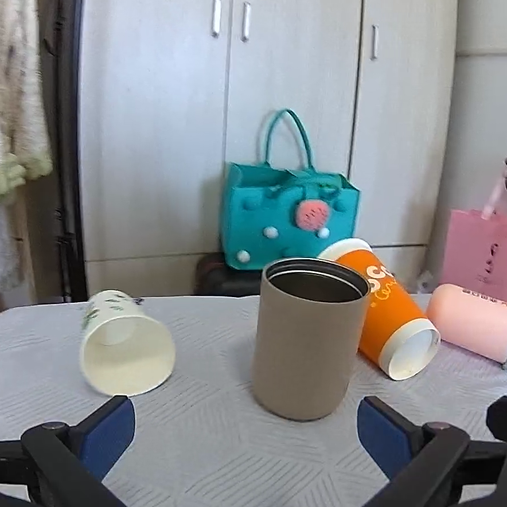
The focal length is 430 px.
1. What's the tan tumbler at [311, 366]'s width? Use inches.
2.8 inches, roughly.
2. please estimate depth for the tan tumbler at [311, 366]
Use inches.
11.2 inches.
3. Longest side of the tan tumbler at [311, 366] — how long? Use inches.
About 4.7 inches, I think.
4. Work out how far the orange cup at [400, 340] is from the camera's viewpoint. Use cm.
33.8 centimeters, roughly.
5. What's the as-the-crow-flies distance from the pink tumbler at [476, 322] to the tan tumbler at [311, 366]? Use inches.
My estimate is 8.6 inches.
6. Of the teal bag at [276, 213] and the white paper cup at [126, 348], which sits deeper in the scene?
Farther: the teal bag
